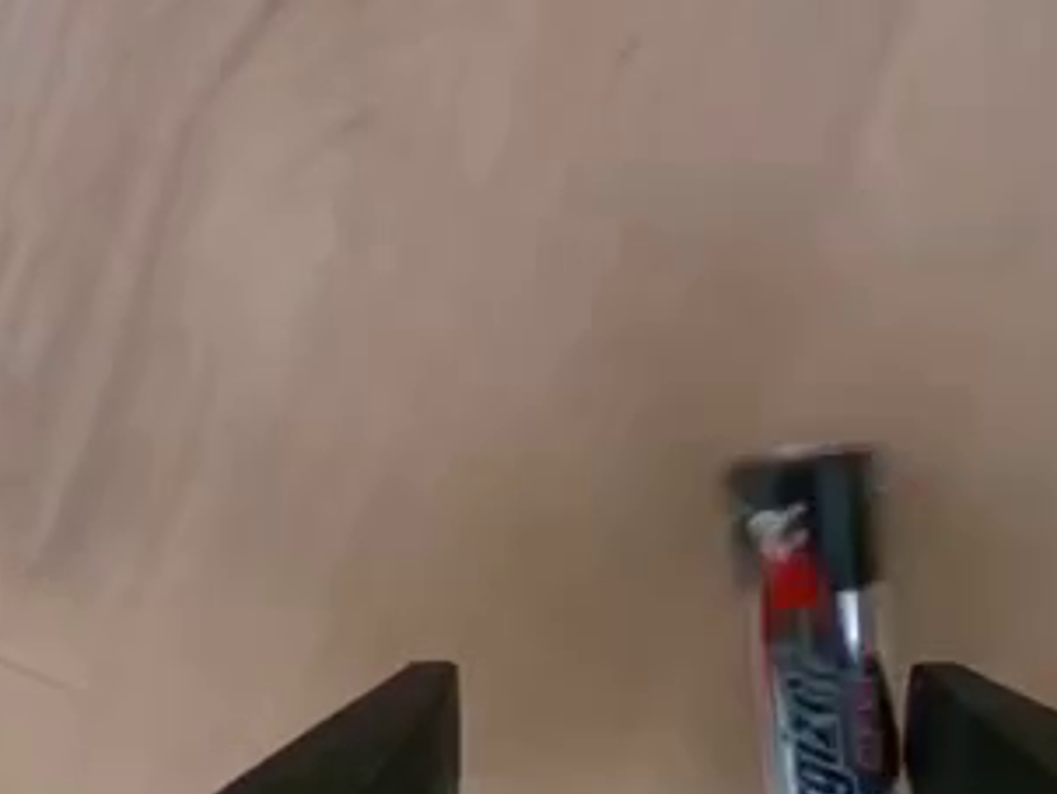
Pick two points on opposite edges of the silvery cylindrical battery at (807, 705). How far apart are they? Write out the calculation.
Actual size ≈ 1.2 cm
Edges: (764, 709), (889, 698)
Size in pixels = √((889 − 764)² + (709 − 698)²) = 125 px
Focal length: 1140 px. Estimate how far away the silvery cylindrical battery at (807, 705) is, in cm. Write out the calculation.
Distance from the camera = focal length × actual size / size in pixels = 1140 × 1.2 / 125 = 10.9 cm
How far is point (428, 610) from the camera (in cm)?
12.1
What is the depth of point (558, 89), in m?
0.112
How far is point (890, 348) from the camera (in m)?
0.112
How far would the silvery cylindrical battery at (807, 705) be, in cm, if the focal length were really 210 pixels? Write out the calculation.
Distance from the camera = focal length × actual size / size in pixels = 210 × 1.2 / 125 = 2.0 cm
